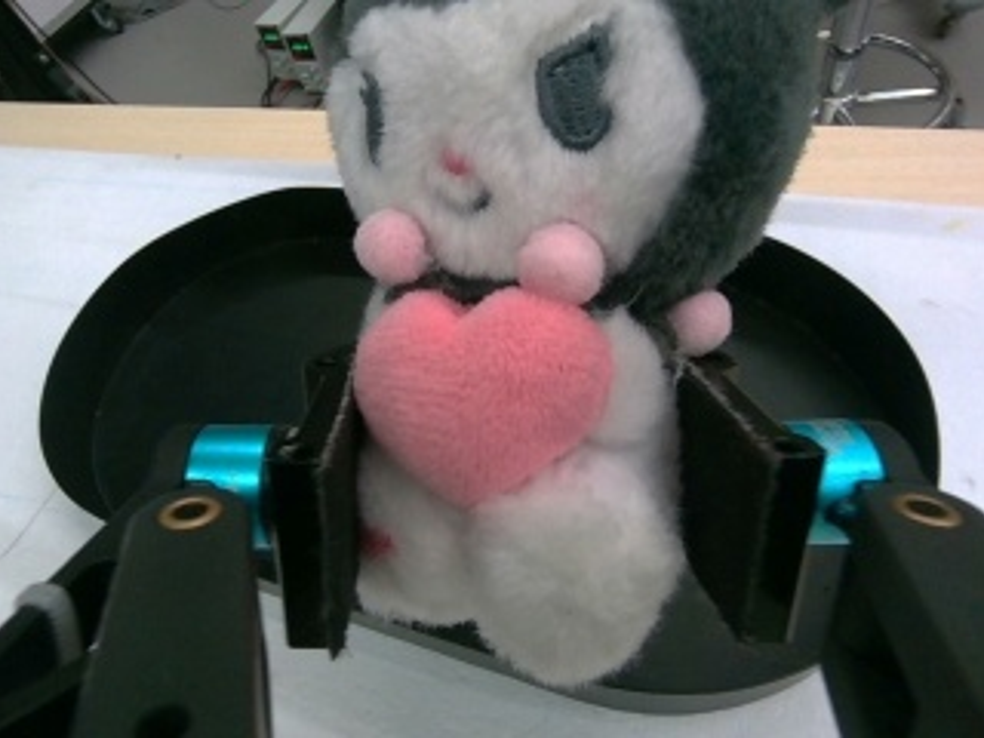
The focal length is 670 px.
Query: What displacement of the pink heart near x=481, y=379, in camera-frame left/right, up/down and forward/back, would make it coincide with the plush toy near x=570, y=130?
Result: right by 1.0cm / up by 2.8cm / forward by 0.2cm
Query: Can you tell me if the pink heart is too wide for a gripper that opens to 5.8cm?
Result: nope
